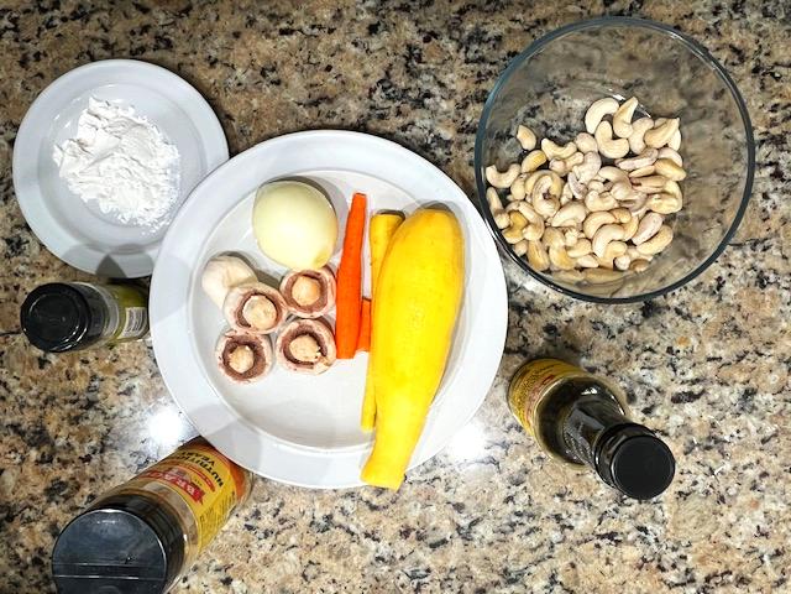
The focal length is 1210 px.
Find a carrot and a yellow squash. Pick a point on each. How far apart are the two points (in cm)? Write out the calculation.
Carrot: at (377, 258), depth ≈ 88.9 cm
Yellow squash: at (412, 334), depth ≈ 84.4 cm
Offset across the image ≈ 6.0 cm
Depth offset = 88.9 - 84.4 = 4.5 cm
Straight-line distance = sqrt(offset across the image^2 + depth offset^2) = sqrt(6.0^2 + 4.5^2) = 7.5 cm
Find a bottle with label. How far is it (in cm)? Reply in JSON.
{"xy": [590, 427], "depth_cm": 79.1}
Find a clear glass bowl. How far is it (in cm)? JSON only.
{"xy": [660, 92], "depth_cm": 90.8}
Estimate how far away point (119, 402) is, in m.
0.941
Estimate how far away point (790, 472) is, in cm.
94.2
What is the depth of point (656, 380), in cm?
93.8
